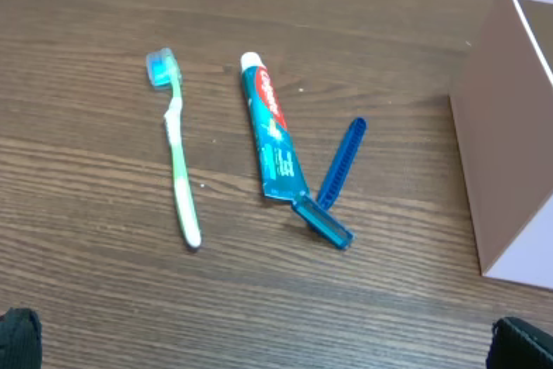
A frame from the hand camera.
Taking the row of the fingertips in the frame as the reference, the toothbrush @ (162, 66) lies above it.
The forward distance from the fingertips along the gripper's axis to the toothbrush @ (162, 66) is 297 millimeters.
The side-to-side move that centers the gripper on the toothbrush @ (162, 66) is 86 millimeters left.
